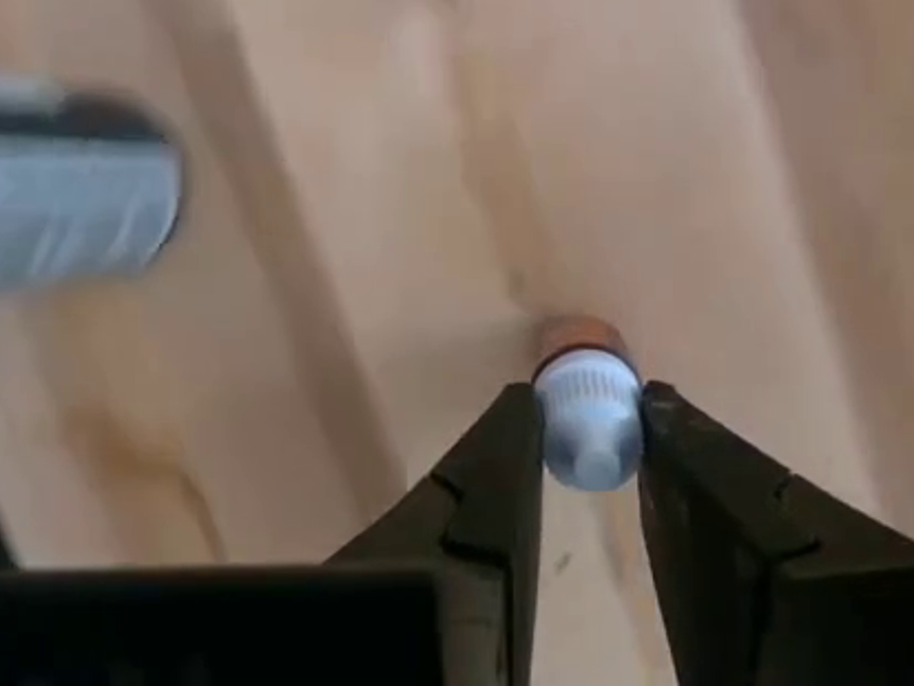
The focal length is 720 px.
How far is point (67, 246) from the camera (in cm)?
11.8
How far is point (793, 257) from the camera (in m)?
0.12
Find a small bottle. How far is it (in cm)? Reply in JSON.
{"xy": [585, 421], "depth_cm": 9.4}
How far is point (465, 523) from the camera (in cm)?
6.3
